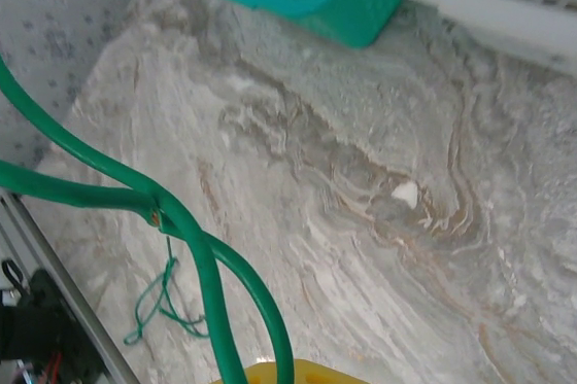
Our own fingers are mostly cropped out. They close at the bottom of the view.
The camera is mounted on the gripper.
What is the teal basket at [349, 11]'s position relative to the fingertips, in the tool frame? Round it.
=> The move is 5 cm right, 9 cm up and 26 cm forward.
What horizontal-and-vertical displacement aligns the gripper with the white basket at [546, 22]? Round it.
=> About 12 cm right and 8 cm up.
